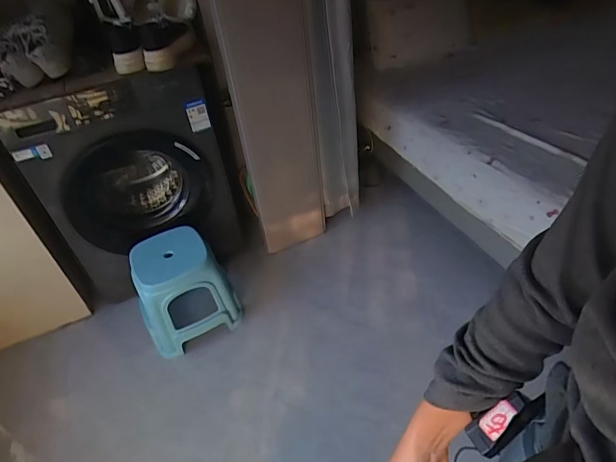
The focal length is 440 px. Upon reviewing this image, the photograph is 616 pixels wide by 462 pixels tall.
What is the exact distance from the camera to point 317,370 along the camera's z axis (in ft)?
4.71

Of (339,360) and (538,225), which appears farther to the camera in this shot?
(339,360)

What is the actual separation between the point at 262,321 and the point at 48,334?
0.78 metres

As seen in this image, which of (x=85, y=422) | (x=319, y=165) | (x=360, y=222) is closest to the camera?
(x=85, y=422)

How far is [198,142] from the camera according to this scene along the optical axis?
58.11 inches

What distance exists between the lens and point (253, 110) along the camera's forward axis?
1.41 metres

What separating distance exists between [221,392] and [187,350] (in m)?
0.20

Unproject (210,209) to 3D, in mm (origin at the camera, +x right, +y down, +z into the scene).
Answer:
(-356, -79, 1624)

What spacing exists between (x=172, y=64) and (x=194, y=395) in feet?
3.30

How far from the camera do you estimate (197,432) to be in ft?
4.34

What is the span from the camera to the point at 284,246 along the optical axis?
5.944 feet

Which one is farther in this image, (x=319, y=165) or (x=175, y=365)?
(x=319, y=165)

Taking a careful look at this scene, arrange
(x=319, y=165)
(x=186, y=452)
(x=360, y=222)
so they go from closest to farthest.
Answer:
(x=186, y=452), (x=319, y=165), (x=360, y=222)

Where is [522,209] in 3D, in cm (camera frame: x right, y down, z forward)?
(64.9, -6.4, 133.4)

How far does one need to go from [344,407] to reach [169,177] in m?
1.10

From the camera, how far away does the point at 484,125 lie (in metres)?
1.60

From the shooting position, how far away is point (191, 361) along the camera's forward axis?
58.85 inches

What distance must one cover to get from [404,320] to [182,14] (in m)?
1.30

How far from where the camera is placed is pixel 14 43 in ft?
3.88

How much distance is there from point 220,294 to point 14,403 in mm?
820

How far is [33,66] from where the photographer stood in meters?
1.22

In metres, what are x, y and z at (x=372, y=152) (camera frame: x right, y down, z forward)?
(0.295, -0.354, 2.010)

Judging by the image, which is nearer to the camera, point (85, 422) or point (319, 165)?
point (85, 422)
